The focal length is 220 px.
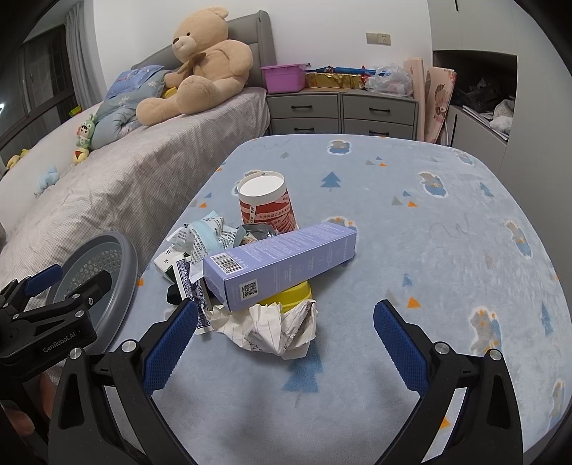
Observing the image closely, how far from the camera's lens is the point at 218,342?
19.3 centimetres

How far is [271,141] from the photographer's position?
1.740ft

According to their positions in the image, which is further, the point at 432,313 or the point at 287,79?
the point at 287,79

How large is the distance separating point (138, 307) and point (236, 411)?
0.591 ft

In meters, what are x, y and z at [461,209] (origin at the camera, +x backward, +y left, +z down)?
(-0.280, -0.293, -0.050)

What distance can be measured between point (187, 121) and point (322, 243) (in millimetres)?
825

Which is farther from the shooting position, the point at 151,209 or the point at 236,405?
the point at 151,209

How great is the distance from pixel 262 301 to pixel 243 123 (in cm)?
104.8

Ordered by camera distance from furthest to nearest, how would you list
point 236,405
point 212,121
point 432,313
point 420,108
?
point 420,108
point 212,121
point 432,313
point 236,405

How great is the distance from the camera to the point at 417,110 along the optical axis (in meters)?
0.958

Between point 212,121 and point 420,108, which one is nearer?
point 212,121

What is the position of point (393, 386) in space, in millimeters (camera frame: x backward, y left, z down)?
(-142, -92, 126)

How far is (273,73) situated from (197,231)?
1.277 meters

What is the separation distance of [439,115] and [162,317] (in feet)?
5.019

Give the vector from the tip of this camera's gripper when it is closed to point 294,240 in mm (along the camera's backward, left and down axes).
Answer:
(-72, -6, -36)

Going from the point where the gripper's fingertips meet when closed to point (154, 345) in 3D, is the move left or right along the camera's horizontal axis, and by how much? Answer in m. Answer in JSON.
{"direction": "left", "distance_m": 0.053}

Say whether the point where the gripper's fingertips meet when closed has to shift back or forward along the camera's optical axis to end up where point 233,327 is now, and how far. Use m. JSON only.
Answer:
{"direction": "forward", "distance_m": 0.034}

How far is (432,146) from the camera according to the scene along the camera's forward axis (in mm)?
456

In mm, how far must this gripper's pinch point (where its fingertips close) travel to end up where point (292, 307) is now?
55

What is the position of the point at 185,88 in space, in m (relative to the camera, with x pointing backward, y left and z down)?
(-0.692, 0.424, -0.634)

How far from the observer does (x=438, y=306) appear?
0.606 feet

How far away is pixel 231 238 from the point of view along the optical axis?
0.216 metres

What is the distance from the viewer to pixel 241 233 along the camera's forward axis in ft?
0.693

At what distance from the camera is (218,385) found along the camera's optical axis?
0.161 metres

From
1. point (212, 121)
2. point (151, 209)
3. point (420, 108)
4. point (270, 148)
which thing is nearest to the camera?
point (270, 148)

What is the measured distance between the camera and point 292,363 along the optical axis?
0.173 meters

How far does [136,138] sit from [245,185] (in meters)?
0.892
